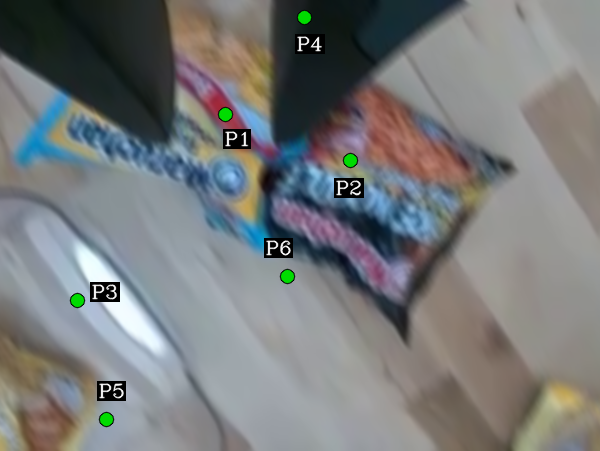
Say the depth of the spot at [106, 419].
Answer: 39.8 centimetres or so.
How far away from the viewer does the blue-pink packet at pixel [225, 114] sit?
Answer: Looks like 33.6 centimetres.
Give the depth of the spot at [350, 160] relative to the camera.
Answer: The camera is 35.7 centimetres from the spot at [350, 160].
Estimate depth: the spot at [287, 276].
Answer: Approximately 40.6 centimetres.
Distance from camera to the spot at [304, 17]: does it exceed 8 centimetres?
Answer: no
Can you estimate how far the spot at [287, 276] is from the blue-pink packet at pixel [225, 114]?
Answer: 11.7 centimetres or so.
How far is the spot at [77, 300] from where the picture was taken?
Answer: Depth: 38.6 centimetres.
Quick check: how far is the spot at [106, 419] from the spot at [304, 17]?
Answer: Approximately 37.9 centimetres.
